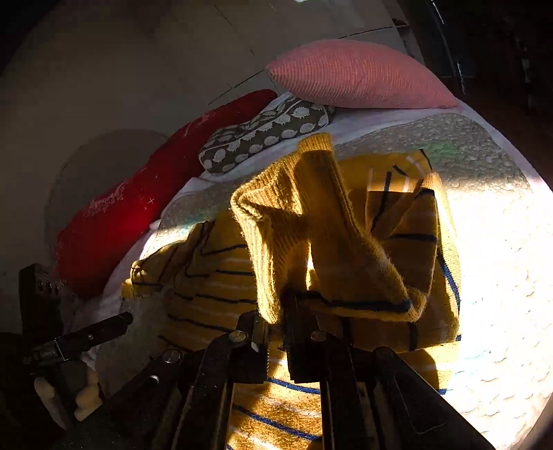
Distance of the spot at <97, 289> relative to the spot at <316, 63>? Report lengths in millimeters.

Going straight from the spot at <316, 63> to the spot at <97, 289> covers 1017 millimetres.

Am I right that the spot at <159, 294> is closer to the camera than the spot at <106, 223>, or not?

yes

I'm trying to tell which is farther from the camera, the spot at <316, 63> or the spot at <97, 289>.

In terms of distance to the camera, between the spot at <316, 63> and the spot at <97, 289> the larger belongs to the spot at <97, 289>.

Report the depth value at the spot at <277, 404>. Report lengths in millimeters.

The range from the camera to the spot at <277, 404> is 143 millimetres.

